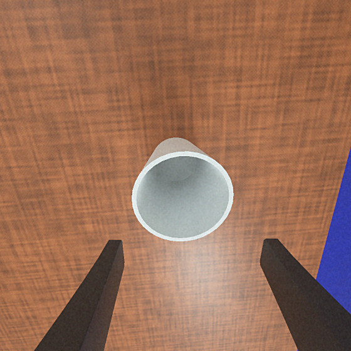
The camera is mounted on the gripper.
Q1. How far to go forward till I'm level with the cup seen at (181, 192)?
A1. 10.4 cm

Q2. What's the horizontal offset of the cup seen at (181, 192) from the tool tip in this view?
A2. 0.1 cm to the left

